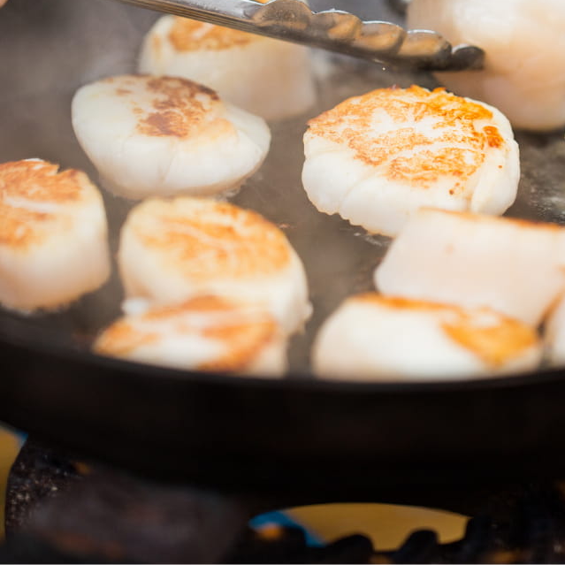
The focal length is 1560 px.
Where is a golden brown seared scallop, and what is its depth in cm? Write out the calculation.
Location: (419, 341)
Opposite edges: (316, 339), (538, 343)
Apparent span = sqrt((538 - 316)^2 + (343 - 339)^2) = 222 px
Actual span: about 4.1 cm
Distance = focal length * actual span / apparent span = 1560 * 4.1 / 222 = 28.8 cm
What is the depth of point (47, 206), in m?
0.330
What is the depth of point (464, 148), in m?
0.356
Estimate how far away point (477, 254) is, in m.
0.311
